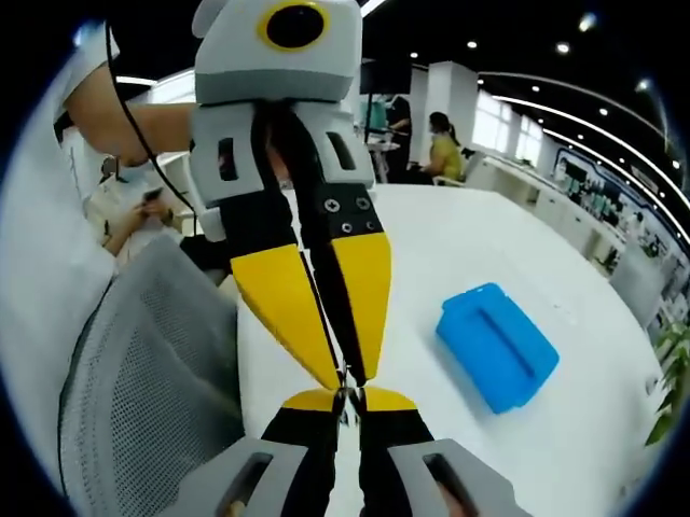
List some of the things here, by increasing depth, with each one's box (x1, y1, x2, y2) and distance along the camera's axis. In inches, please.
1. blue plastic box: [437, 283, 560, 414], 10.2 in
2. white cabinet: [465, 160, 499, 191], 96.2 in

